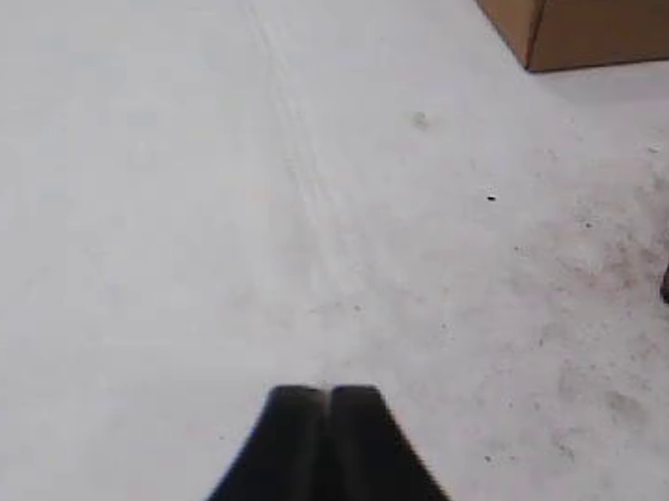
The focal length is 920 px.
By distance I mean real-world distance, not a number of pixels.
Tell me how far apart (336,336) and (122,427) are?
0.239 feet

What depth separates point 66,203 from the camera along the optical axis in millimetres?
341

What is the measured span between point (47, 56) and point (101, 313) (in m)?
0.167

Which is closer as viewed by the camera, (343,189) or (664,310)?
(664,310)

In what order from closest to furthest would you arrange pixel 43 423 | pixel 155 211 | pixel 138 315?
pixel 43 423 < pixel 138 315 < pixel 155 211

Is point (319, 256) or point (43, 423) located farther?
point (319, 256)

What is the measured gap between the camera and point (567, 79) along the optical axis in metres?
0.420

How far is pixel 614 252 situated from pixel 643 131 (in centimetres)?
8.2

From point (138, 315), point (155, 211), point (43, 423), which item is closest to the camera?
point (43, 423)

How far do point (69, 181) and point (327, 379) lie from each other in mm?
135

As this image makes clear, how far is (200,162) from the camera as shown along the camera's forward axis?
0.363 m

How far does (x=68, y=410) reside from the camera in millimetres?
275

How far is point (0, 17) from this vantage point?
1.437ft

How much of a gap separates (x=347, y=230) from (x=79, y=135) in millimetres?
122

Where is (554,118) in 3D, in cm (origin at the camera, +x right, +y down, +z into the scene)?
(9.5, -5.7, 39.7)

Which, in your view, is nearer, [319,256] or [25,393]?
[25,393]

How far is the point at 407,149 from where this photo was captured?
375 millimetres

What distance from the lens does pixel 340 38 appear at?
0.438 m

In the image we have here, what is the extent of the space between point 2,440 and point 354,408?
0.624 feet

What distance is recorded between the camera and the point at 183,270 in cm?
31.8

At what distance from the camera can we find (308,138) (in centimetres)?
37.7

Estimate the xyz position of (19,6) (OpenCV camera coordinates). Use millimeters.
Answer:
(-156, -121, 448)

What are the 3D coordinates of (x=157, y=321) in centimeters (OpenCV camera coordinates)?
(-5.8, 2.3, 30.1)
